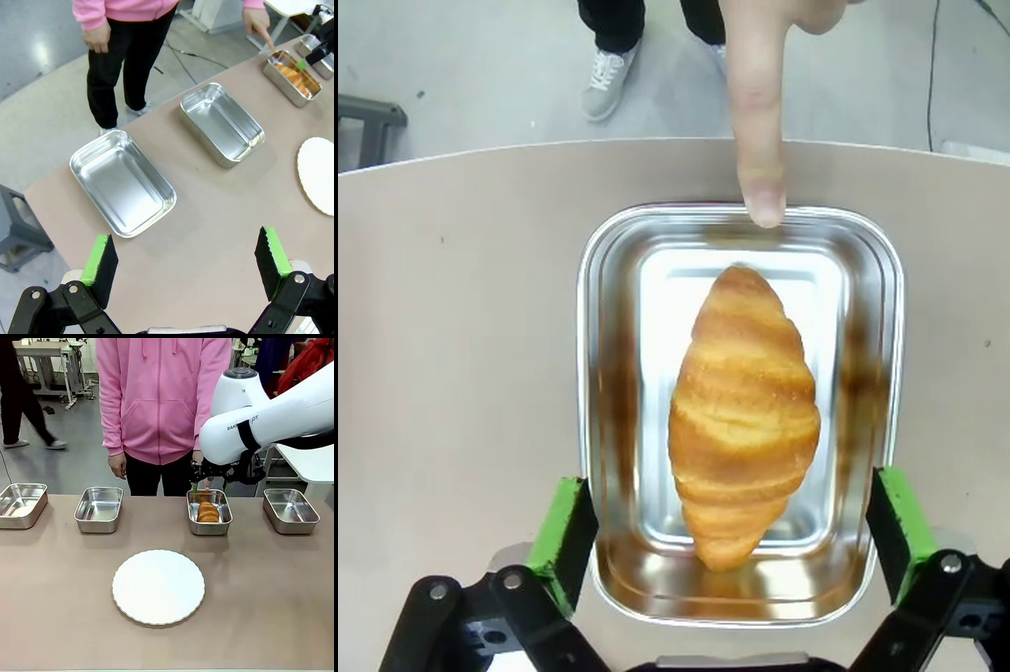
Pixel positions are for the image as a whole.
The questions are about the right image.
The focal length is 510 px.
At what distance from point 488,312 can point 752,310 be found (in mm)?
141

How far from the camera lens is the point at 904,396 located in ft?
0.79

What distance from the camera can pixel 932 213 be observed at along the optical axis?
8.96 inches

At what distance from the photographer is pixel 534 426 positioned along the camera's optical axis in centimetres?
26.5

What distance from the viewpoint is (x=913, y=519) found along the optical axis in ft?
0.37

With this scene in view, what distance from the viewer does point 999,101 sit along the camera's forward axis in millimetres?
989

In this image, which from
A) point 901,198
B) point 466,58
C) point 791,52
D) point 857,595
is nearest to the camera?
point 857,595

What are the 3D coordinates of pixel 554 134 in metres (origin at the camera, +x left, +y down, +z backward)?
(0.299, -0.493, -1.157)

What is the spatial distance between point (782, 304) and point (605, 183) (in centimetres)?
10.6

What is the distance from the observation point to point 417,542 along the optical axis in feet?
0.94

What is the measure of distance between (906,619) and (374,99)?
5.340 ft

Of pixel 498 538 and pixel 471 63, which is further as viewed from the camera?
pixel 471 63

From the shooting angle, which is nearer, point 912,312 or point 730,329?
point 730,329

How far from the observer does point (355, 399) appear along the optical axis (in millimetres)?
278

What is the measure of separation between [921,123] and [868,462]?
1119 mm

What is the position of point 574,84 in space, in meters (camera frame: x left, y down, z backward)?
(0.251, -0.621, -1.134)

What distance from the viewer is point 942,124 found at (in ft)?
3.36
